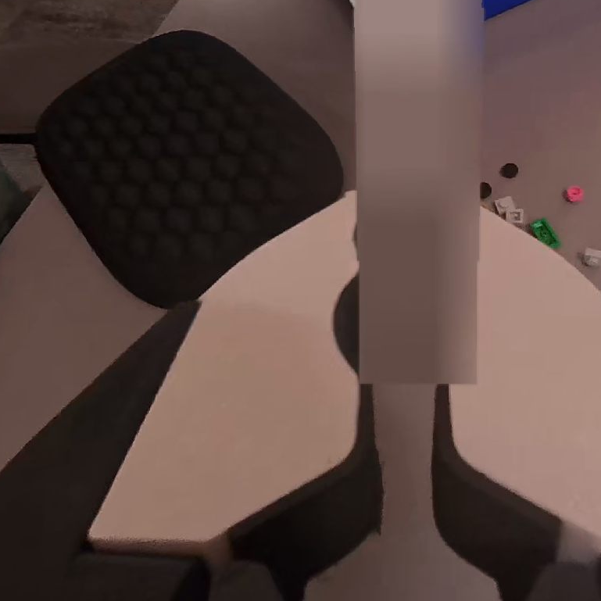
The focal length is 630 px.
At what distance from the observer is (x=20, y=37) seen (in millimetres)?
1726

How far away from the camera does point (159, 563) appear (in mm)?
68

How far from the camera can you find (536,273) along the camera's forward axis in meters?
0.096

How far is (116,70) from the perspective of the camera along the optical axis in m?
0.382

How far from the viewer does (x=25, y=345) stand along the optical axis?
33.1 cm
